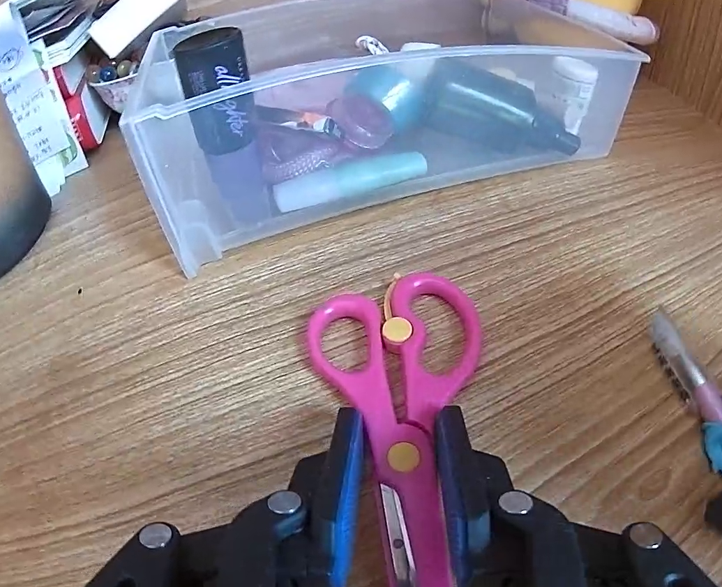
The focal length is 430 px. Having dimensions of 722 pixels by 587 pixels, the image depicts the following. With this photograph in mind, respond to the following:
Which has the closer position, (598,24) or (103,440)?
(103,440)

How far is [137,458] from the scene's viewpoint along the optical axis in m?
0.126

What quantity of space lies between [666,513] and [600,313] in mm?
84

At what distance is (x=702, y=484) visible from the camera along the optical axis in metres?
0.101

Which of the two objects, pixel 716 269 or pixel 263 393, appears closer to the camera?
pixel 263 393

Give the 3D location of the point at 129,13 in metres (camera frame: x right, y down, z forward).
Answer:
(-0.171, -0.201, 0.227)

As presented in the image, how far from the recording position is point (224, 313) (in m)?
0.165

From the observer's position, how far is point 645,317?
150mm

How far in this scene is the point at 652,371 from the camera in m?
0.133

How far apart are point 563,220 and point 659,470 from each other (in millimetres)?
126

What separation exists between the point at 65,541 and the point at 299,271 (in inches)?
5.64

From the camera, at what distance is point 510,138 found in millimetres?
196

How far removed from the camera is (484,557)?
2.56 inches

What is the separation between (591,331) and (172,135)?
0.556 feet

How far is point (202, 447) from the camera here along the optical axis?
5.08 inches

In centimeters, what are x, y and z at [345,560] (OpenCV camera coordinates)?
(-0.4, 5.1, 7.1)

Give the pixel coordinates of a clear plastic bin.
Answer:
(626, 93)

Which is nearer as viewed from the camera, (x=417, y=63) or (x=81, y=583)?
(x=81, y=583)
